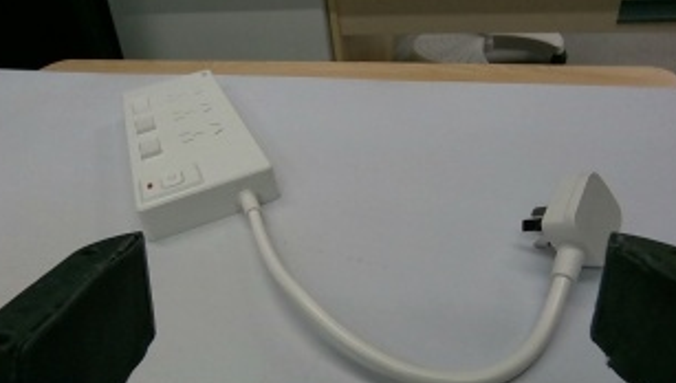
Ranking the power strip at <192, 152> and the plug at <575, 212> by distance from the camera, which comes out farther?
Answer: power strip
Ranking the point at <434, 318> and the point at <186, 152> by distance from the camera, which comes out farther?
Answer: point at <186, 152>
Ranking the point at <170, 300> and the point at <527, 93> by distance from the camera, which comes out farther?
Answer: point at <527, 93>
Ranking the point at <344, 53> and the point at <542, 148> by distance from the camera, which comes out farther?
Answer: point at <344, 53>
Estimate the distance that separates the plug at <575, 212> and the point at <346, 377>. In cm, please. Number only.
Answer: 12.3
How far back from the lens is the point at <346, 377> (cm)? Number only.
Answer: 19.5
